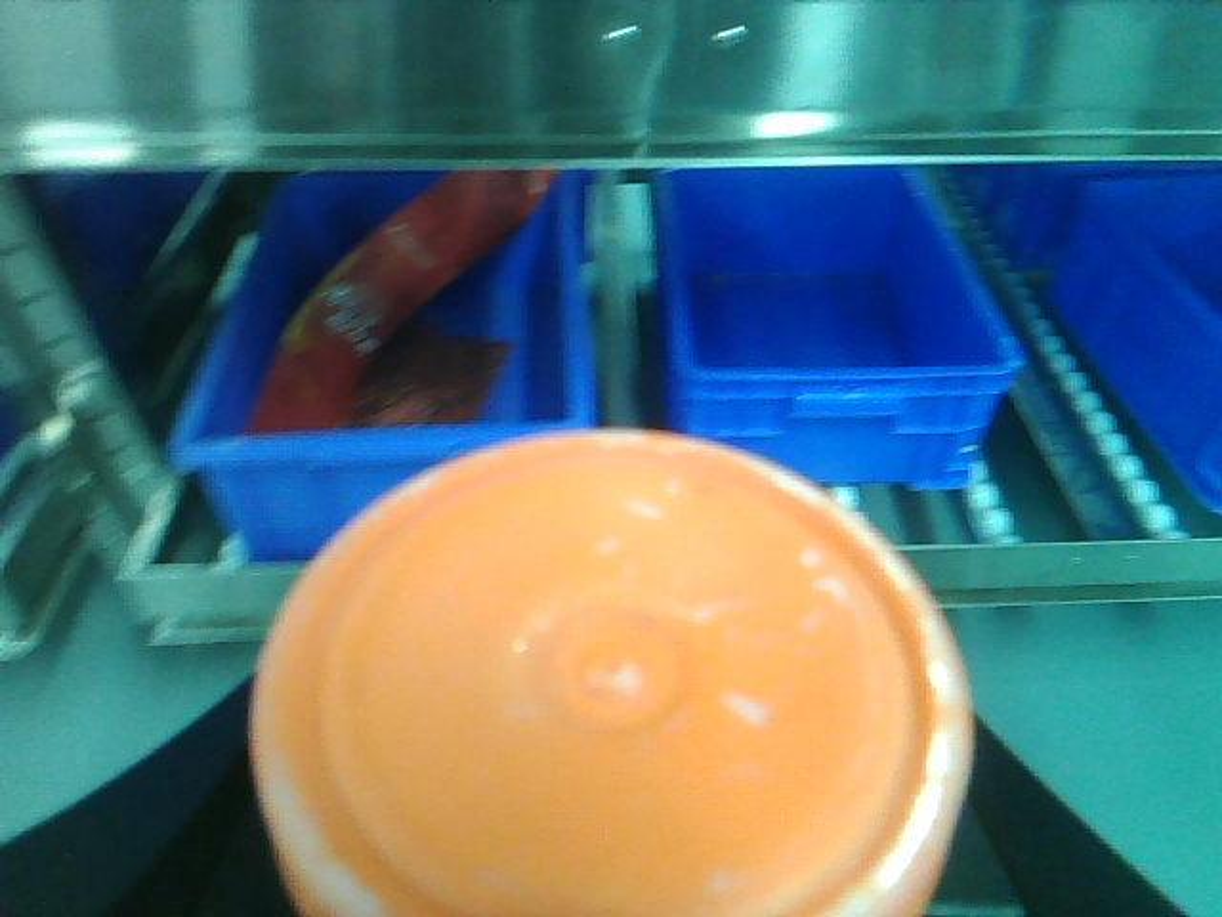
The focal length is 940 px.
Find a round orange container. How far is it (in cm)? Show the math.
Position in the image: (611, 669)
Edge pixels: (256, 673), (965, 673)
Span in pixels = 965 - 256 = 709 px
Actual span ~ 6.8 cm
Distance from the camera = focal length * actual span / span in pixels = 940 * 6.8 / 709 = 9.0 cm
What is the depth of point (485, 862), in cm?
7.7
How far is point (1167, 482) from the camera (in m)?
1.075
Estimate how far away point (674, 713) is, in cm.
8.6
